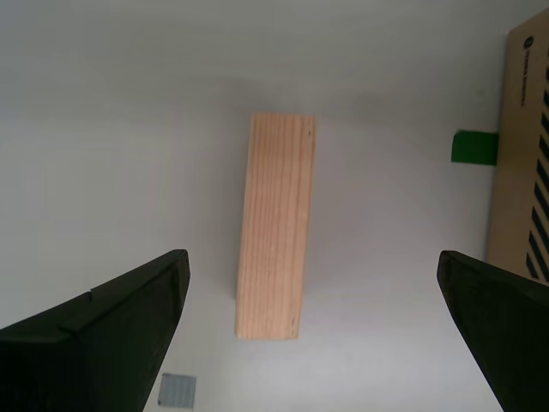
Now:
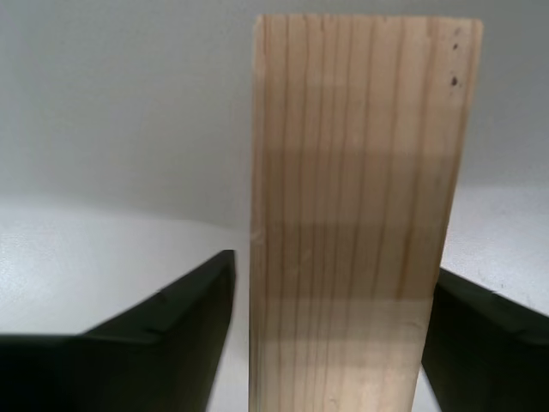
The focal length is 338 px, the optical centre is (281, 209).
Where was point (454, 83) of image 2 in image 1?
[309, 133]
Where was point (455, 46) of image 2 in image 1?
[309, 123]
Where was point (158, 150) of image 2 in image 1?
[191, 169]
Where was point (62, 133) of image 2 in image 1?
[142, 158]
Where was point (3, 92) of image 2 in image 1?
[117, 137]
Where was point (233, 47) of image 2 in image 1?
[233, 124]
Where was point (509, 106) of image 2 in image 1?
[361, 157]
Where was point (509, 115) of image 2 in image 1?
[362, 161]
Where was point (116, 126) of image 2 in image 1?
[171, 157]
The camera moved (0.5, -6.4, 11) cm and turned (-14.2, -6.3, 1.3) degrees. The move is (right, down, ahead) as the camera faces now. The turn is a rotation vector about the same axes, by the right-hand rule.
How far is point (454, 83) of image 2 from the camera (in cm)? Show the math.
In image 1: (309, 133)
Lens distortion: small
Corrected for the turn = (309, 133) rotated by (14.2, 6.3, -1.3) degrees = (349, 34)
Shift in x = 349 - 454 = -105 px
Pixels from centre = 349 - 281 = 68 px
Depth = (focal length × move right - pixels from centre × move ahead) / shift = (338 × 0.5 - 68 × 11) / (-105) = (169 - 748) / (-105) = -579 / (-105) = 5.5 cm
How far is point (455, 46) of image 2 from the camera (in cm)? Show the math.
In image 1: (309, 123)
Lens distortion: small
Corrected for the turn = (309, 123) rotated by (14.2, 6.3, -1.3) degrees = (349, 22)
Shift in x = 349 - 455 = -106 px
Pixels from centre = 349 - 281 = 68 px
Depth = (focal length × move right - pixels from centre × move ahead) / shift = (338 × 0.5 - 68 × 11) / (-106) = (169 - 748) / (-106) = -579 / (-106) = 5.5 cm
